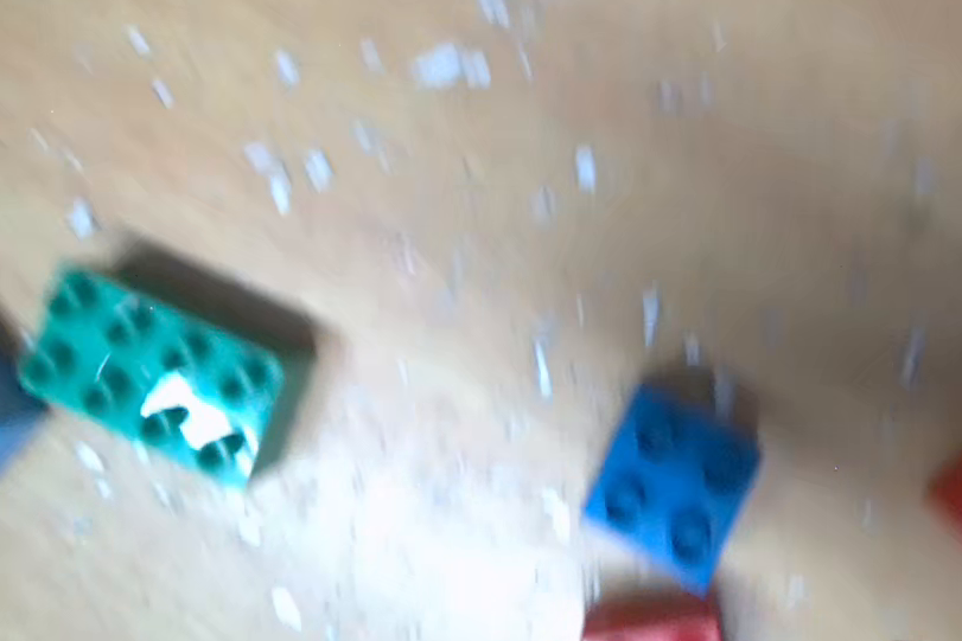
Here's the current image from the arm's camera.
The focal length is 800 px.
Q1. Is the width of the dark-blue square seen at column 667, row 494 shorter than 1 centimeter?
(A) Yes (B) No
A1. (B) No

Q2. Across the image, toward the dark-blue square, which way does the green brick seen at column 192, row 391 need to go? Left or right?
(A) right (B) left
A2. (A) right

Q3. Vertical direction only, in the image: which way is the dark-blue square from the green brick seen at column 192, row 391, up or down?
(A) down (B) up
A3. (A) down

